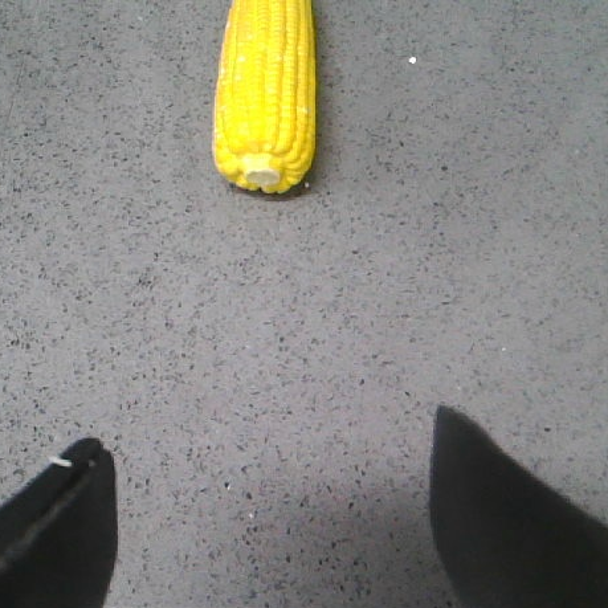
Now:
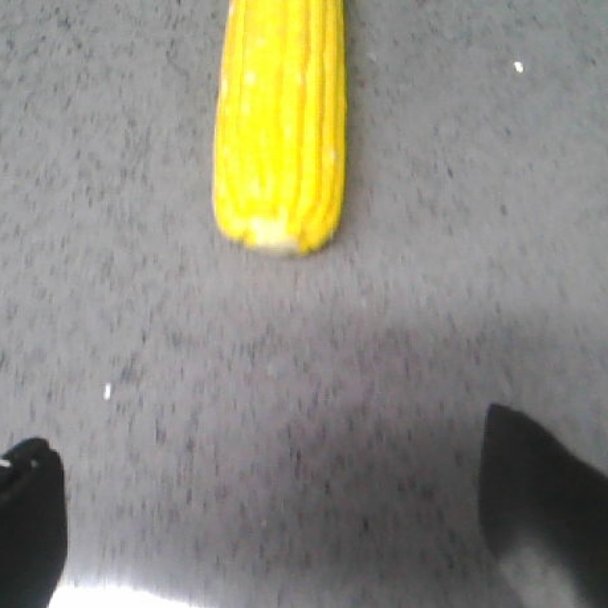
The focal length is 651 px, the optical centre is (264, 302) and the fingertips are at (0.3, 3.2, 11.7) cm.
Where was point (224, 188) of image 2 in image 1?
[221, 133]
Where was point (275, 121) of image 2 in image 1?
[260, 85]
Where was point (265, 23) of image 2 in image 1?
[253, 24]
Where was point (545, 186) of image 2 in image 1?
[477, 151]
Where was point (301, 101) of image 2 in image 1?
[280, 72]
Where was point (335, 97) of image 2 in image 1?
[307, 74]
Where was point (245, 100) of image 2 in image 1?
[238, 72]
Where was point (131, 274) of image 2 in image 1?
[147, 214]
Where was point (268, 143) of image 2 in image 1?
[254, 100]
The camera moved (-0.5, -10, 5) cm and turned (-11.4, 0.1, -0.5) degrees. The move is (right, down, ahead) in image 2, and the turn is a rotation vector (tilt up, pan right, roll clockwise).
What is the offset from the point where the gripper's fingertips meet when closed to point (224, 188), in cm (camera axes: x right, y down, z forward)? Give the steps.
In image 1: (221, 133)
Lens distortion: small
Without the rotation = (221, 133) rotated by (11.4, -0.1, 0.5) degrees = (219, -15)
Disparity in y = -15 - 188 = -203 px
Pixels from centre = -15 - 302 = -317 px
Depth = (focal length * move down - pixels from centre * move ahead) / disparity = (651 * (-10) - (-317) * 5) / (-203) = (-6510 - (-1585)) / (-203) = -4925 / (-203) = 24.3 cm
Right of the camera = (x - centre x) * depth / focal length = (224 - 264) * 24.3 / 651 = -1.5 cm
Down from the camera = (y - centre y) * depth / focal length = (188 - 302) * 24.3 / 651 = -4.3 cm
Offset = (right, down, depth) - fingertips = (-1.5, -4.3, 24.3) - (0.3, 3.2, 11.7) = (-1.8, -7.5, 12.6) cm
Would the fingertips close on that exact spot? no
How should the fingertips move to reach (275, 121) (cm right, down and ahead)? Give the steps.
In image 1: (260, 85)
Lens distortion: small
Without the rotation = (260, 85) rotated by (11.4, -0.1, 0.5) degrees = (261, -71)
Disparity in y = -71 - 121 = -192 px
Pixels from centre = -71 - 302 = -373 px
Depth = (focal length * move down - pixels from centre * move ahead) / disparity = (651 * (-10) - (-373) * 5) / (-192) = (-6510 - (-1865)) / (-192) = -4645 / (-192) = 24.2 cm
Right of the camera = (x - centre x) * depth / focal length = (275 - 264) * 24.2 / 651 = 0.4 cm
Down from the camera = (y - centre y) * depth / focal length = (121 - 302) * 24.2 / 651 = -6.7 cm
Offset = (right, down, depth) - fingertips = (0.4, -6.7, 24.2) - (0.3, 3.2, 11.7) = (0.1, -9.9, 12.5) cm
Would the fingertips close on that exact spot? no
